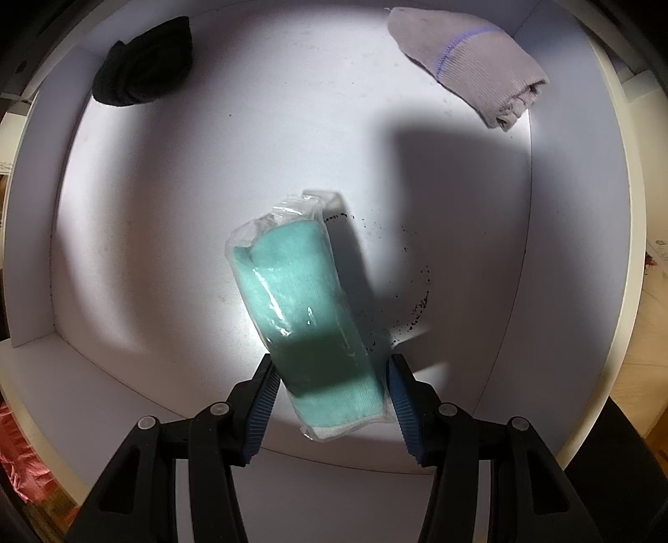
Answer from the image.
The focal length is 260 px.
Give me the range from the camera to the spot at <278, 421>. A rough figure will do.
0.14 m
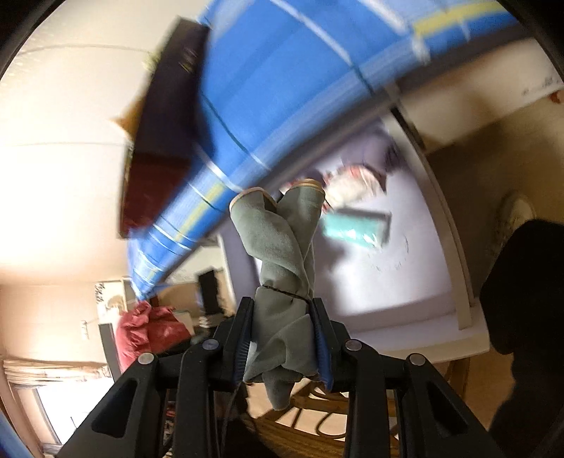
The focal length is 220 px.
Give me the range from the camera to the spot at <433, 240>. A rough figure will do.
0.21 m
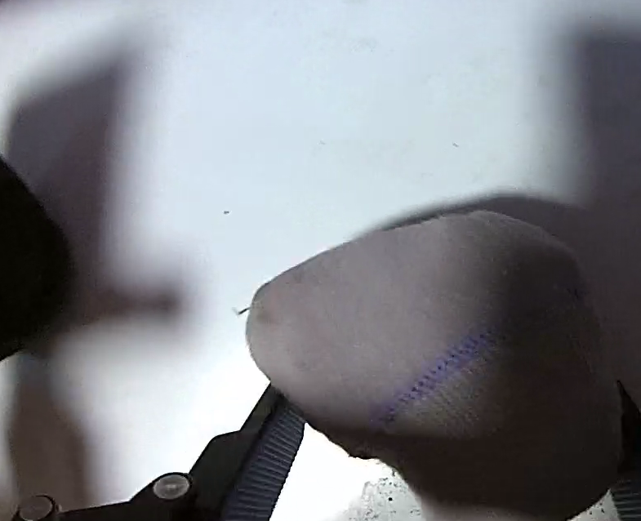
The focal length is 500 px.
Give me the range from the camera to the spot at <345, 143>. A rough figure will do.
0.14 m
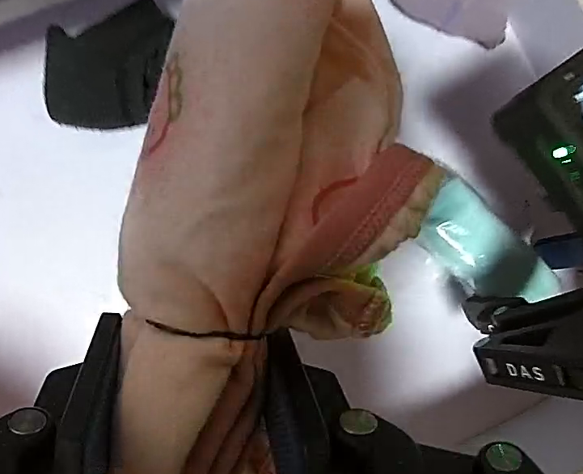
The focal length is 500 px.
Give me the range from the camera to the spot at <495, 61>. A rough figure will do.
0.34 m
